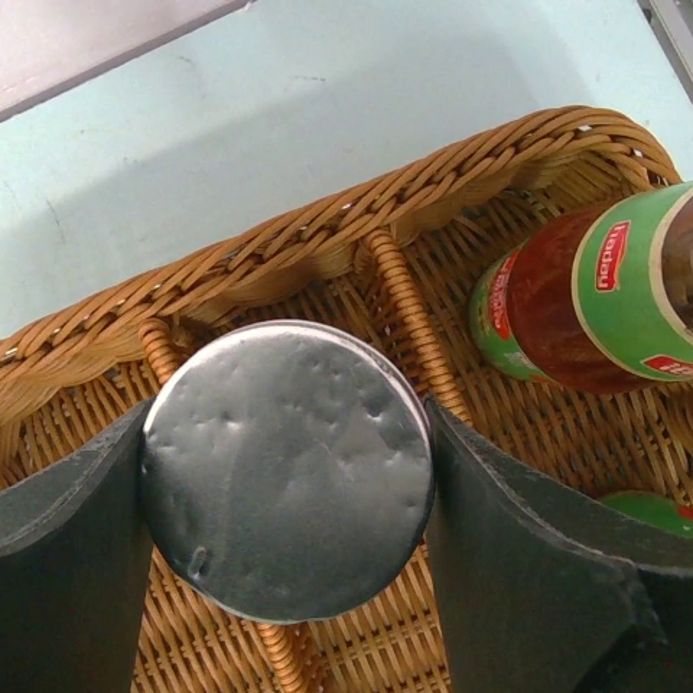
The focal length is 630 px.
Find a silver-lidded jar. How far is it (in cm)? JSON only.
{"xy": [286, 468], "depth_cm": 11.6}
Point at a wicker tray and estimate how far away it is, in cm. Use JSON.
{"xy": [443, 202], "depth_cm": 23.2}
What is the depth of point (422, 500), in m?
0.11
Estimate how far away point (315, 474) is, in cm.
11.5
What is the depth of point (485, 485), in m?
0.10
